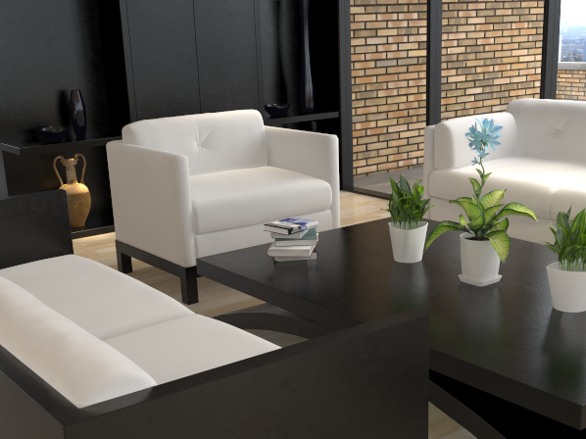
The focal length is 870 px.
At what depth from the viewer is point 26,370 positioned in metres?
1.59

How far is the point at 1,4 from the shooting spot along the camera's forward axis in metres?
5.66

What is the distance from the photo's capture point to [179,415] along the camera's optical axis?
1479 millimetres

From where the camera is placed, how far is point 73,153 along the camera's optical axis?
6086 millimetres

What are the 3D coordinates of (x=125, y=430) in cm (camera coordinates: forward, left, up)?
(142, 28, -35)

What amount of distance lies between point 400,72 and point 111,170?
254cm

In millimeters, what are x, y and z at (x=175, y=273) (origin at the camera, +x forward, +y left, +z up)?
(4378, 592, -276)

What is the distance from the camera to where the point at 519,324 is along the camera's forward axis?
286 centimetres

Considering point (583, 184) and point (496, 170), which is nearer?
point (583, 184)

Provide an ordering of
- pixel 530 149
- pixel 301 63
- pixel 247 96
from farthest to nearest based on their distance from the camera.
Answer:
1. pixel 301 63
2. pixel 247 96
3. pixel 530 149

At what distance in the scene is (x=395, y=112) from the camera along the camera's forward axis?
6525 millimetres

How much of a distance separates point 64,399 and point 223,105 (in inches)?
197

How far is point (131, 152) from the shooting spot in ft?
14.9

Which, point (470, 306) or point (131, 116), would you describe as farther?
point (131, 116)

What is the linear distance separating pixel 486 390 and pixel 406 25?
4.23 m

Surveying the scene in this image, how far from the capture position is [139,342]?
2.39 metres

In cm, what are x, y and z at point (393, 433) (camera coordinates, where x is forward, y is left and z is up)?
(181, -21, -45)

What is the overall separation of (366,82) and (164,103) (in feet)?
5.33

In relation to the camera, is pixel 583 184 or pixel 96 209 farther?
pixel 96 209

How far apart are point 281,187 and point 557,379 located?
2369 mm

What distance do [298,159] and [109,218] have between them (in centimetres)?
186

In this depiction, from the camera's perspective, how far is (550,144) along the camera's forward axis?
4.96m

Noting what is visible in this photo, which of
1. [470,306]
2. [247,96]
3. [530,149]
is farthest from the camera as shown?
[247,96]
